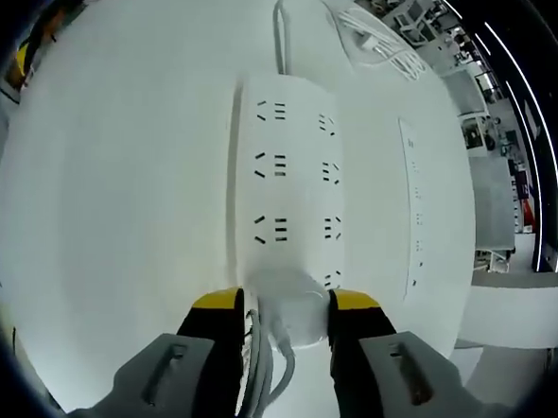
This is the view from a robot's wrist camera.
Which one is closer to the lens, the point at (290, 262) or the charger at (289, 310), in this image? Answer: I'd say the charger at (289, 310).
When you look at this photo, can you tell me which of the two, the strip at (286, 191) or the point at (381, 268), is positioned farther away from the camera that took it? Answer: The point at (381, 268) is deeper.
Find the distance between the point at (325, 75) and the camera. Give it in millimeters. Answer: 208 mm.
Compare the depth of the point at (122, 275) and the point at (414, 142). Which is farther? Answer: The point at (414, 142), I'd say.
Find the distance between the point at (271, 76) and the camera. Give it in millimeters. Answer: 151 mm, roughly.
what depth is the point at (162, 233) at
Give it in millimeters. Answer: I'd say 135 mm.
